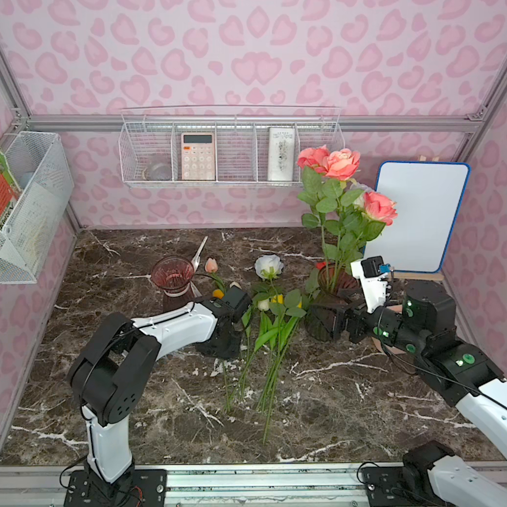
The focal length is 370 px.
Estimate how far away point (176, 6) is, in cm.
79.5
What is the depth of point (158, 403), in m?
0.865
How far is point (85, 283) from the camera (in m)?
1.093
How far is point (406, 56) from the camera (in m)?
0.874
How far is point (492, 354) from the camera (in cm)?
97.8
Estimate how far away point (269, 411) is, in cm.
84.9
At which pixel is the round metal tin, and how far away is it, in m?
(158, 172), 0.950 m
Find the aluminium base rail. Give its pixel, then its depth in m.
(319, 490), 0.760 m
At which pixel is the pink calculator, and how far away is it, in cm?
(197, 149), 95.4 cm
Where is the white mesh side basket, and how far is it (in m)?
(16, 252), 0.735 m
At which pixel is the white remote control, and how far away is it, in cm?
(281, 147), 93.8 cm
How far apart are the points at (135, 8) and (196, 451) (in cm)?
97.7
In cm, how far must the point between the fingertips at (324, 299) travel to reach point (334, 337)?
10.2
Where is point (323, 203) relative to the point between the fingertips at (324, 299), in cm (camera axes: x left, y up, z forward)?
-0.6, 19.5, 3.4
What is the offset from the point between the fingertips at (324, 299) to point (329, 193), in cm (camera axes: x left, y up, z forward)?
-1.6, 21.4, 2.1
